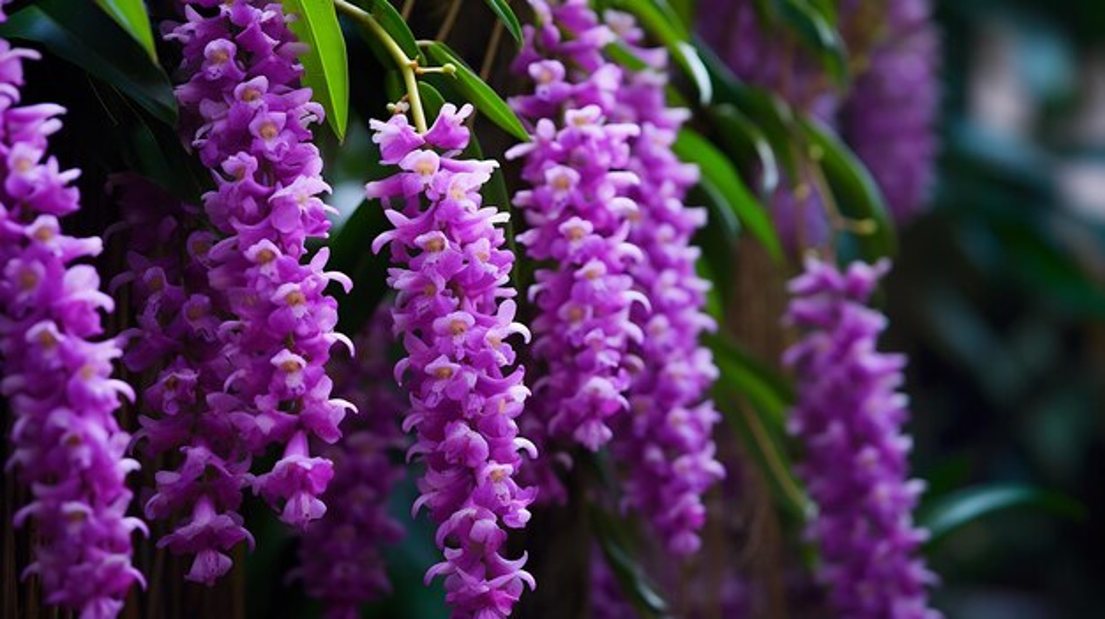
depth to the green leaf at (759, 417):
128.3 centimetres
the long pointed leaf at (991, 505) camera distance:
131.6 centimetres
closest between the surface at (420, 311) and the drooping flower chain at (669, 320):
The surface at (420, 311)
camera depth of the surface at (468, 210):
90.8 centimetres
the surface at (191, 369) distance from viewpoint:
92.4 centimetres
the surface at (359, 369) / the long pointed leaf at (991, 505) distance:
47.5 centimetres
